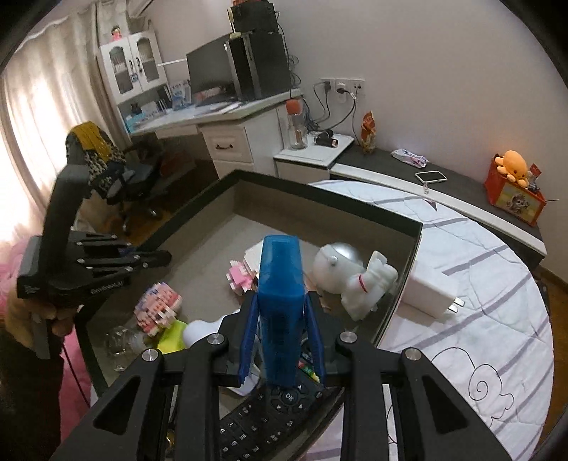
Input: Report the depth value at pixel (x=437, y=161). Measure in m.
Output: 0.86 m.
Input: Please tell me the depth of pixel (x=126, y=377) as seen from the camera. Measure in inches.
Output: 2 in.
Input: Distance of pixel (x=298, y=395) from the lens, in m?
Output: 0.12 m.
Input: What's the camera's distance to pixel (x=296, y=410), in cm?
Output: 11 cm.
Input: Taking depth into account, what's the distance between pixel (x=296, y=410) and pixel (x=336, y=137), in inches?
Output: 48 in.
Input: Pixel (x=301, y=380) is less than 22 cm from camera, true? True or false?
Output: True.
